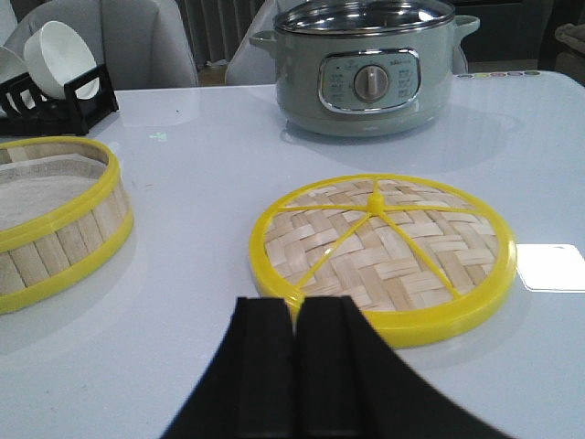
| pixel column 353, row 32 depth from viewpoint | 0.51 m |
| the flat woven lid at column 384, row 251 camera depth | 0.34 m |
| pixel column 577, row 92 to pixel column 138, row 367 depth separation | 0.39 m |
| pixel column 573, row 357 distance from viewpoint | 0.29 m |
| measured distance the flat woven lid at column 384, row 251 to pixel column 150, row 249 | 0.22 m |
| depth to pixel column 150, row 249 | 0.42 m |
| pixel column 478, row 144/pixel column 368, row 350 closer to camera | pixel column 368, row 350 |
